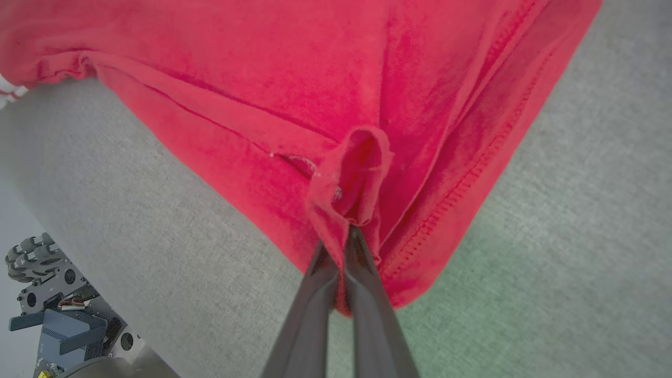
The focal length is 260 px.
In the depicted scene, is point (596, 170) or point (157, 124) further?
point (157, 124)

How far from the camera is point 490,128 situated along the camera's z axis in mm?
99

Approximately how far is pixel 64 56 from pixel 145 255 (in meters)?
0.12

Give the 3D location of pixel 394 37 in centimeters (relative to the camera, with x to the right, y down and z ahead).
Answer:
(2.5, -6.4, 10.9)

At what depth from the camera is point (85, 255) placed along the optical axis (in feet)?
0.54

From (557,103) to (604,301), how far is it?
8.0cm

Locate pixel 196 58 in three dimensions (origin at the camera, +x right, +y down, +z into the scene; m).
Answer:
(-0.070, -0.066, 0.130)

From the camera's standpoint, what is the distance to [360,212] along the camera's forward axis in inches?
3.85

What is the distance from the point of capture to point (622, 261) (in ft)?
0.32

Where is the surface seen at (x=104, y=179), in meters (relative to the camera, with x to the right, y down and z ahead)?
(-0.140, -0.005, 0.154)

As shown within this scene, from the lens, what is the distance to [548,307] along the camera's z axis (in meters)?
0.10

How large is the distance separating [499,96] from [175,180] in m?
0.16

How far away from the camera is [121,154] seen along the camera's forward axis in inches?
5.88

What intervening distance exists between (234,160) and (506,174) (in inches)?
4.69

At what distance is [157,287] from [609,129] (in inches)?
9.10

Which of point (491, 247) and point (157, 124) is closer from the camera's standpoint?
point (491, 247)

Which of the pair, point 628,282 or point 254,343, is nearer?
point 628,282

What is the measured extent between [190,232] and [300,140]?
80mm

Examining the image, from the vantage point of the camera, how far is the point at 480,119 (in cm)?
10.0

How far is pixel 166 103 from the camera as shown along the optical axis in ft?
0.44

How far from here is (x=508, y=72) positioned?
9.9 cm
